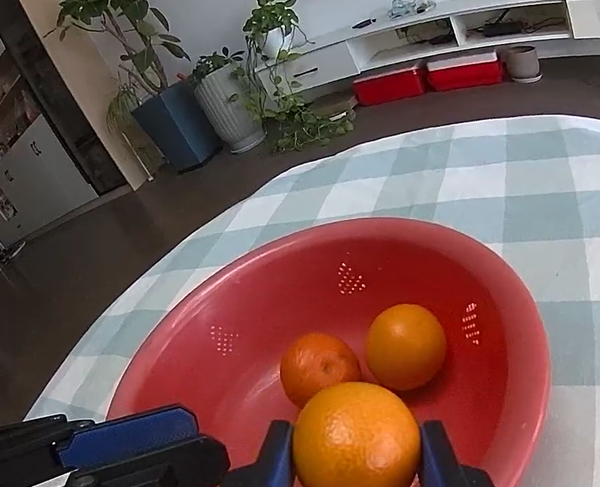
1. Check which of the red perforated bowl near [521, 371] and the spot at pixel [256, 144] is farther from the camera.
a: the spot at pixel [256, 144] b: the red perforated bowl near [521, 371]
a: the spot at pixel [256, 144]
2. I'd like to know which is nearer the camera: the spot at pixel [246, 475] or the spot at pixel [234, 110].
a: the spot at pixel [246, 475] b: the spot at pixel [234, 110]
a: the spot at pixel [246, 475]
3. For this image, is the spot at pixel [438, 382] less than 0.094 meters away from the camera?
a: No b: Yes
a: No
